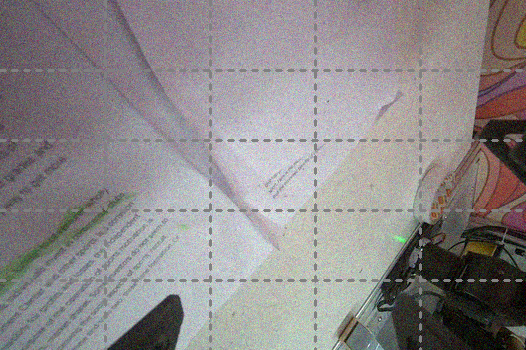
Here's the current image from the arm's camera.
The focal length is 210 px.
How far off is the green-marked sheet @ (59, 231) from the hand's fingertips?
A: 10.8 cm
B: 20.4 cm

A

